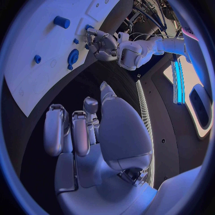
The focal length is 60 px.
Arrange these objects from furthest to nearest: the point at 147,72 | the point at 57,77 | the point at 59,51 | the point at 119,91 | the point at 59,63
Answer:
the point at 147,72
the point at 119,91
the point at 57,77
the point at 59,63
the point at 59,51

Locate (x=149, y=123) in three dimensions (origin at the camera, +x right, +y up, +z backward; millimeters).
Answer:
(1153, -327, -1324)

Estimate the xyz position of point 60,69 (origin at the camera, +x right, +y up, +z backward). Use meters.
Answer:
(-0.184, 0.123, -0.187)

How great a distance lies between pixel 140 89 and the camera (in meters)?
2.28

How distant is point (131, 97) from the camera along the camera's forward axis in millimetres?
1787

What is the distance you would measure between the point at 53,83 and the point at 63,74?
63 mm

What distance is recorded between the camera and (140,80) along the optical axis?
8.166 ft

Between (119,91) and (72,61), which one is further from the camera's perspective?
(119,91)

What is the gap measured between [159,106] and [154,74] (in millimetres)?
1273

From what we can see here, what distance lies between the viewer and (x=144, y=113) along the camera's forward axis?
5.335 ft

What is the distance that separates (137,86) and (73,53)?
9.507ft

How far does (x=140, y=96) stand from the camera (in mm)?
2131

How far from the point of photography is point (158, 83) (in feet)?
4.91

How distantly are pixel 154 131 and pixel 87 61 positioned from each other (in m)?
1.66

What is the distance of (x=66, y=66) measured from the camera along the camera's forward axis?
0.22 meters

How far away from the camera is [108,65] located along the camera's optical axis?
5.392 ft

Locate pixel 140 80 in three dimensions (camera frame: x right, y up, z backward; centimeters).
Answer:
(166.0, 104.1, -252.7)

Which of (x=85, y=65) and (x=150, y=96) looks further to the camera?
(x=150, y=96)

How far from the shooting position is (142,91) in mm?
2109

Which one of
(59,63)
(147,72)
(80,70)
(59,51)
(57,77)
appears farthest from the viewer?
(147,72)

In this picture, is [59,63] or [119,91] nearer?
[59,63]

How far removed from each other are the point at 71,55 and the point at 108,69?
154.1cm

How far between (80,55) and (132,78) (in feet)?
9.60
